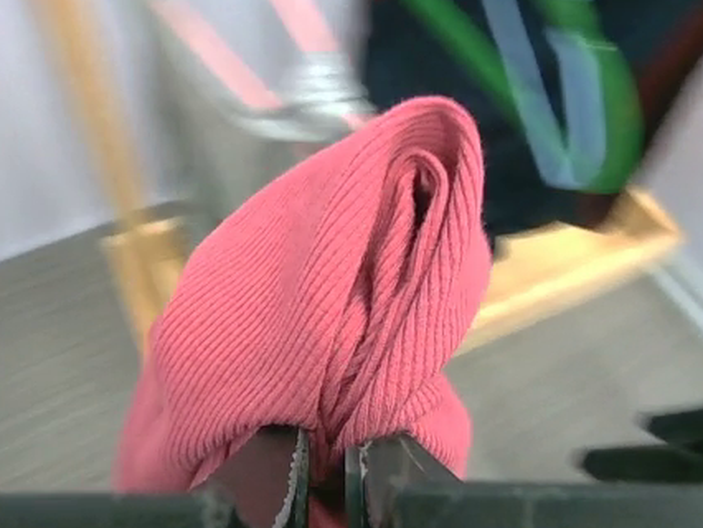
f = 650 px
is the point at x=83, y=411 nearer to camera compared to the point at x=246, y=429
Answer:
No
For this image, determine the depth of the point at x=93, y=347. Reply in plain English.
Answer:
The camera depth at the point at x=93, y=347 is 63.7 cm.
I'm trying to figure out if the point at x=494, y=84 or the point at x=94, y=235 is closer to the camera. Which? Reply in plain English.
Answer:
Out of the point at x=494, y=84 and the point at x=94, y=235, closest to the camera is the point at x=494, y=84.
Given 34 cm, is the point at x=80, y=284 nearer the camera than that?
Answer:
No
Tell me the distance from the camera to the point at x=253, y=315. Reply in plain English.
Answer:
Looking through the camera, the point at x=253, y=315 is about 11.2 cm away.
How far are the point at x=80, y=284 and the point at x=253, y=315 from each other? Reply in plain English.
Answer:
The distance separating the point at x=80, y=284 and the point at x=253, y=315 is roughly 62.3 cm.
